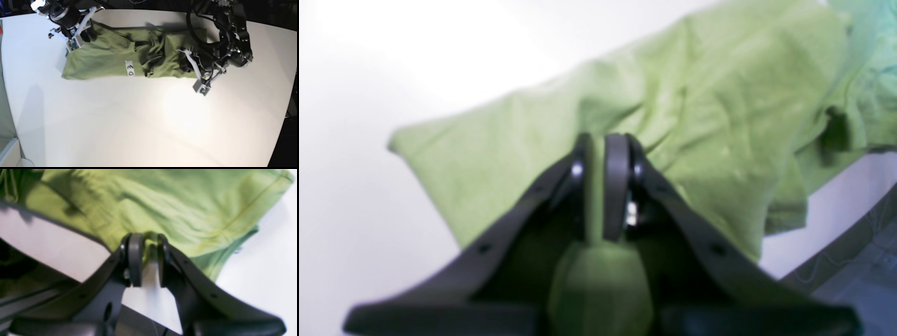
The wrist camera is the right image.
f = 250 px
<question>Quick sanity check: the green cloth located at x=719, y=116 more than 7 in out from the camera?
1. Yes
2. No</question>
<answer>2</answer>
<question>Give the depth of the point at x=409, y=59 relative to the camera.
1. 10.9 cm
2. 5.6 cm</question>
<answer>1</answer>
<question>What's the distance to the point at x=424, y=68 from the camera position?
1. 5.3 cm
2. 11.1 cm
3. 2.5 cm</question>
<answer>2</answer>
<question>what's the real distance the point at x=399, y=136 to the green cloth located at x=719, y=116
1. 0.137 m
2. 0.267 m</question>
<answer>1</answer>
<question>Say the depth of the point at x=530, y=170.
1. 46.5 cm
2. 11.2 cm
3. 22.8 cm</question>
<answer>2</answer>
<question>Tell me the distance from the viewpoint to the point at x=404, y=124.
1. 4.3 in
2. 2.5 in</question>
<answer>1</answer>
